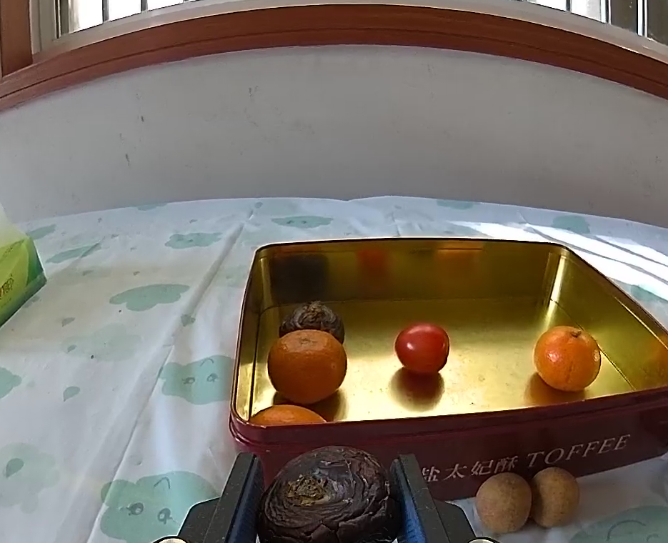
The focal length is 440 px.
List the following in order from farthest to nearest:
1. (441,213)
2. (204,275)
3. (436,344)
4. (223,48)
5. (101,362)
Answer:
(223,48)
(441,213)
(204,275)
(101,362)
(436,344)

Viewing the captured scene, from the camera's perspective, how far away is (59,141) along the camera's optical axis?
67.7cm

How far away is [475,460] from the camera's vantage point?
0.511ft

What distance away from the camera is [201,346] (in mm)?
274

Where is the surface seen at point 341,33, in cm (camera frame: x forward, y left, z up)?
(59.3, -1.3, 36.2)

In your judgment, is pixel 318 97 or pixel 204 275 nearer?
pixel 204 275

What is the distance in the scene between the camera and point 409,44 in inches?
23.37

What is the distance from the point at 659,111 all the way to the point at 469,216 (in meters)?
0.472

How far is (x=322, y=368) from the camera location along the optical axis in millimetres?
215

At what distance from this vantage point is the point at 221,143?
0.678 meters

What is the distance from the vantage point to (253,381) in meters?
0.238

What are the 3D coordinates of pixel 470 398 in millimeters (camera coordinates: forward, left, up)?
(227, -76, -68)

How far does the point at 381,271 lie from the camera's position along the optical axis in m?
0.313

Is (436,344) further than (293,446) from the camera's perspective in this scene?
Yes

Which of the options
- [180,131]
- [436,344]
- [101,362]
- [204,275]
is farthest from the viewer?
[180,131]

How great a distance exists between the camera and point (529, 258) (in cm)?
31.8

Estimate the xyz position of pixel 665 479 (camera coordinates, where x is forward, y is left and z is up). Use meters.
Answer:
(0.161, -0.175, -0.097)

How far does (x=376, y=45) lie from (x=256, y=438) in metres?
0.618

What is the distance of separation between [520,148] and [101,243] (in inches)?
24.34

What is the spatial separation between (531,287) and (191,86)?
0.585 meters

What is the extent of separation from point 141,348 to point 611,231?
565 mm

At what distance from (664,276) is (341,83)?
1.676 feet

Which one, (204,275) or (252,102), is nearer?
(204,275)
